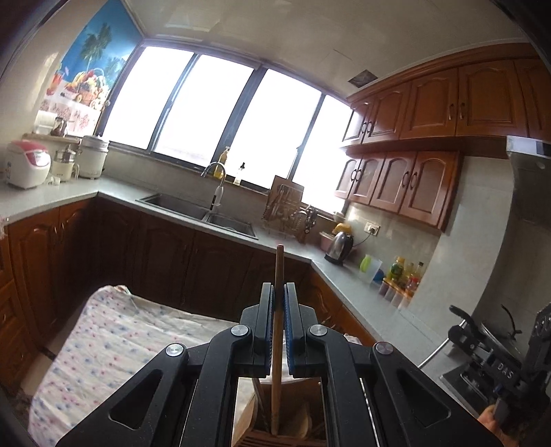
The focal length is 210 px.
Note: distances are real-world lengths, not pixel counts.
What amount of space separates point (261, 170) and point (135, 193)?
1.017 metres

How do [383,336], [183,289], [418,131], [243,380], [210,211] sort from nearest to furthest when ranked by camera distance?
[243,380], [383,336], [418,131], [183,289], [210,211]

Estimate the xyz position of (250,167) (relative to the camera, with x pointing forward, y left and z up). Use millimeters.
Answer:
(1688, 229, 566)

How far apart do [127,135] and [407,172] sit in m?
2.161

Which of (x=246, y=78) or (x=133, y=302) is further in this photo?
(x=246, y=78)

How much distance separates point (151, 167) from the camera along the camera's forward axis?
146.7 centimetres

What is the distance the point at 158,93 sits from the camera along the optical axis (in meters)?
1.305

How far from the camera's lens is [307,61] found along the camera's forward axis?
1.262 meters

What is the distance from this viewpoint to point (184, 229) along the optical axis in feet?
3.671

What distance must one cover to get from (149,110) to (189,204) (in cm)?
95.3

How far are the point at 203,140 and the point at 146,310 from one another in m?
1.500

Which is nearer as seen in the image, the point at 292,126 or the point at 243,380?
the point at 243,380

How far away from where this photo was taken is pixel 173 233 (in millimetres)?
1108

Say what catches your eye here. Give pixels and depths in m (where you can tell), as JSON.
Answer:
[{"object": "stove pan", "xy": [481, 326]}, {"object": "wooden chopstick", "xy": [277, 344]}, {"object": "wooden utensil holder", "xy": [292, 430]}, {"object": "sink", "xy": [200, 210], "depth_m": 1.497}, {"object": "floral cloth", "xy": [96, 344]}, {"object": "kettle", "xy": [339, 242], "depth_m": 1.534}]

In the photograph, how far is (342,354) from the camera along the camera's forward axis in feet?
0.210

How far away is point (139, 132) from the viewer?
1362mm

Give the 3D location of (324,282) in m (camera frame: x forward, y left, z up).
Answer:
(1.160, -0.259, -0.260)

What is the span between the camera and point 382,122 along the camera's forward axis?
51.69 inches
